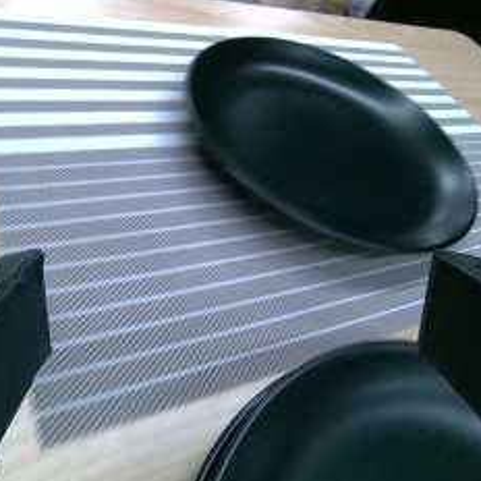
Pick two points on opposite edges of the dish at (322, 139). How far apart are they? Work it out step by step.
Actual size ≈ 20.5 cm
Edges: (189, 75), (473, 217)
Apparent size = sqrt((473 - 189)^2 + (217 - 75)^2) = 318 px
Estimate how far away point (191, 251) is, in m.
0.238
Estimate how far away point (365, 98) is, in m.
0.365
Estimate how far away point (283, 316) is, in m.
0.231
